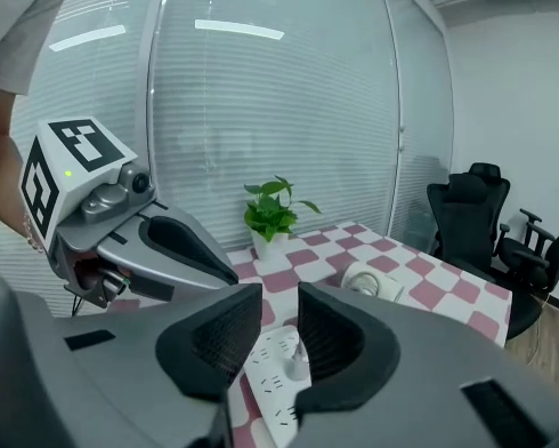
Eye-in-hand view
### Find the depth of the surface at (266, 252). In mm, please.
445 mm

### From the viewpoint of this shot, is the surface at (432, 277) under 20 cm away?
no

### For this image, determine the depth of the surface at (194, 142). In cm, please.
42.1 cm

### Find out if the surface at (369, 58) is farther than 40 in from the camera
no

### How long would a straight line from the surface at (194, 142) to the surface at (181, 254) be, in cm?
40.0 cm

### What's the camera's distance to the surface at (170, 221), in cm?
14.5 cm

